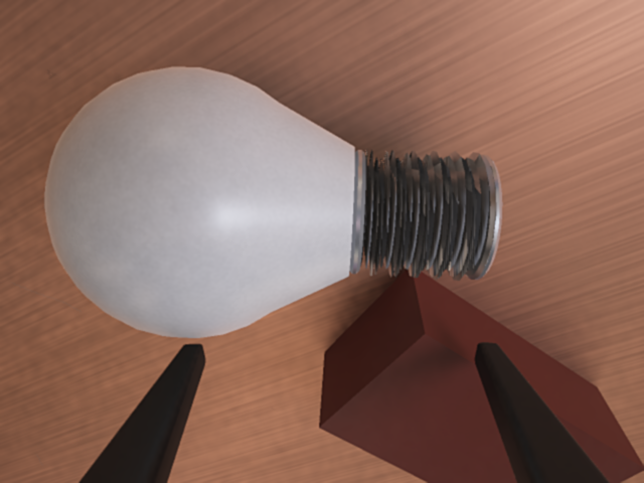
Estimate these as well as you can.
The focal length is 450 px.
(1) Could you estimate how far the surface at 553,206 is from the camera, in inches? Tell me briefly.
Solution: Depth: 4.6 inches.
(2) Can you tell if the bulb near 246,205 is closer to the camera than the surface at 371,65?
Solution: yes
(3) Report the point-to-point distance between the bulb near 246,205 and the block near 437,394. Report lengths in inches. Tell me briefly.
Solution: approx 2.9 inches
